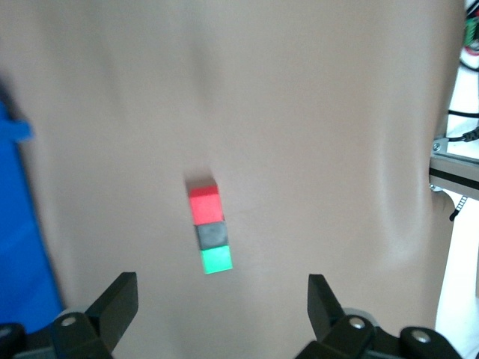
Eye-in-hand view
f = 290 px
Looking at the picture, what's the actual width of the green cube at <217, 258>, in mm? 38 mm
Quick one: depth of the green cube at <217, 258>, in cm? 40.0 cm
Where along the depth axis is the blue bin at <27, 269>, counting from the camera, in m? 0.313 m
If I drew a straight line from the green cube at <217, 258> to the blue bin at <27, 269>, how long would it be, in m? 0.218 m
